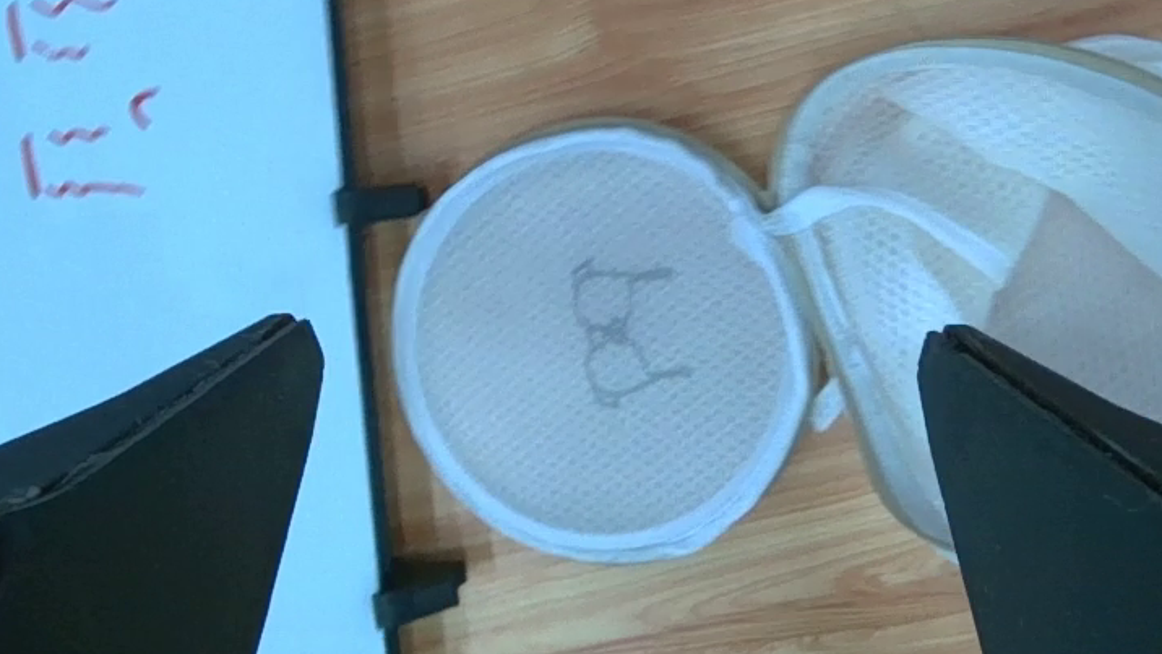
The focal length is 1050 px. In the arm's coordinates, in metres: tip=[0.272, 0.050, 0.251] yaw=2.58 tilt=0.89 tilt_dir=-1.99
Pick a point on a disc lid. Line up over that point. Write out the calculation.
Disc lid: pixel (599, 344)
Going straight down, the gripper lands at: (732, 260)
Error right in the picture ≈ -0.049 m
Error up in the picture ≈ -0.031 m
Picture right, in the arm's axes = (cos(yaw), sin(yaw)) = (cos(2.58), sin(2.58)) = (-0.846, 0.533)
Picture up, in the arm's axes = (-sin(yaw), cos(yaw)) = (-0.533, -0.846)
Move = error right · picture right + error up · picture up = -0.049 · (-0.846, 0.533) + (-0.031) · (-0.533, -0.846) = (0.058, 0.000) m
New position = tip + move = (0.272, 0.050) + (0.058, 0.000) = (0.330, 0.050) m
Distance to move = √(0.058² + 0.000²) = 0.058 m
Lined up to begin with (within 0.02 m)? 0.058 ≥ 0.02, so no
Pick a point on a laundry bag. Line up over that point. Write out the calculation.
Laundry bag: pixel (1057, 273)
Going straight down, the gripper lands at: (732, 260)
Error right in the picture ≈ 0.103 m
Error up in the picture ≈ -0.001 m
Picture right, in the arm's axes = (cos(yaw), sin(yaw)) = (cos(2.58), sin(2.58)) = (-0.846, 0.533)
Picture up, in the arm's axes = (-sin(yaw), cos(yaw)) = (-0.533, -0.846)
Move = error right · picture right + error up · picture up = 0.103 · (-0.846, 0.533) + (-0.001) · (-0.533, -0.846) = (-0.087, 0.056) m
New position = tip + move = (0.272, 0.050) + (-0.087, 0.056) = (0.185, 0.106) m
Distance to move = √((-0.087)² + 0.056²) = 0.103 m
Lined up to begin with (within 0.02 m)? 0.103 ≥ 0.02, so no
